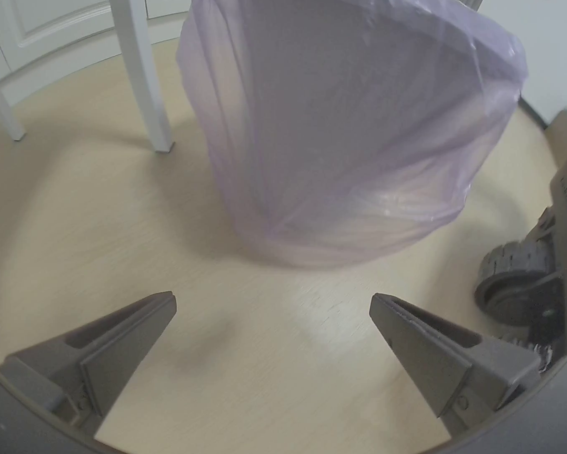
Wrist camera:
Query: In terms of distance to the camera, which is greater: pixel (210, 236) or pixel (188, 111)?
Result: Of the pair pixel (210, 236) and pixel (188, 111), the one farther out is pixel (188, 111).
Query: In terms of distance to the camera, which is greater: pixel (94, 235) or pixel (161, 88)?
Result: Of the pair pixel (94, 235) and pixel (161, 88), the one farther out is pixel (161, 88).
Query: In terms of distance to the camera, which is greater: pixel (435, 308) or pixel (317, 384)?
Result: Of the pair pixel (435, 308) and pixel (317, 384), the one farther out is pixel (435, 308).
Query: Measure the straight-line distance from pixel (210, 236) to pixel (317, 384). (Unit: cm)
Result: The distance separating pixel (210, 236) and pixel (317, 384) is roughly 19.8 cm.
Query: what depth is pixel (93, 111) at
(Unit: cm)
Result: As far as I can tell, pixel (93, 111) is 28.6 cm from the camera.
